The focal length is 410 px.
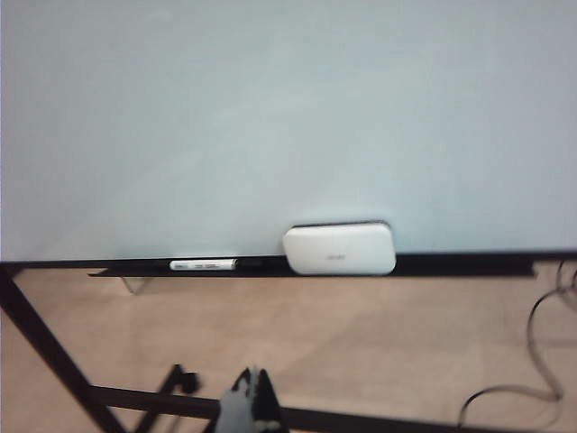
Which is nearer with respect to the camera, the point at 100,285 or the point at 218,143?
the point at 218,143

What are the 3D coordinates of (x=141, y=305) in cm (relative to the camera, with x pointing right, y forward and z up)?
(-65.4, 177.4, -38.9)

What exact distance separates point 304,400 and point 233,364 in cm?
29.6

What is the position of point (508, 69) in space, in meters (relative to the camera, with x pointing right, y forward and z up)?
(0.179, 0.345, 0.122)

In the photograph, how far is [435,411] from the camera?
1.011 meters

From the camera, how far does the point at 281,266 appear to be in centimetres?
52.5

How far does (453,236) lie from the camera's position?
44.6 centimetres

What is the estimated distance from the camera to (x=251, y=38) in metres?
0.397

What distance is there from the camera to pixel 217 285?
174.3 centimetres

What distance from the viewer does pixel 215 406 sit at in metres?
0.830

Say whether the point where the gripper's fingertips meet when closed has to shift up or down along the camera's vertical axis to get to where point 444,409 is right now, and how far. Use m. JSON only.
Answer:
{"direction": "down", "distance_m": 0.440}

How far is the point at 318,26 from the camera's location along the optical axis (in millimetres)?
372

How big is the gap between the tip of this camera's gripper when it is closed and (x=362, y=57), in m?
0.341

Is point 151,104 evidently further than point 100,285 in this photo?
No

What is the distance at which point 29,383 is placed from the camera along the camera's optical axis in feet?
5.041

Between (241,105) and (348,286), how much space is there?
1.155 metres

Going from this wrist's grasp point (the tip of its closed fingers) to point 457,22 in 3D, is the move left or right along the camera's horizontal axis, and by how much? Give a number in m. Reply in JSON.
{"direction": "right", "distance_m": 0.143}

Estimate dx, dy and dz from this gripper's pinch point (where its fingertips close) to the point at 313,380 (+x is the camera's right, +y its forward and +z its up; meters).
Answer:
(0.066, 1.098, -0.442)

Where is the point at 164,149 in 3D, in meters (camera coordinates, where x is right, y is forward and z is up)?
(-0.159, 0.506, 0.081)

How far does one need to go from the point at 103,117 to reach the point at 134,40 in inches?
4.64

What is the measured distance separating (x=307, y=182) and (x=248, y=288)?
49.78 inches

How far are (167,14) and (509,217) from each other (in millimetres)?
399

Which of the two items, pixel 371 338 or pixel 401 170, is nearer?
pixel 401 170

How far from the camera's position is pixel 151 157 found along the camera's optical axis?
519 mm

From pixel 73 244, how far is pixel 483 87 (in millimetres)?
628

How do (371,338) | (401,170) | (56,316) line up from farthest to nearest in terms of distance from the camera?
(56,316), (371,338), (401,170)

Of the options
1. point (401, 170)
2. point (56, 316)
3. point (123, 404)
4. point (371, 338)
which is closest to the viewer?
point (401, 170)
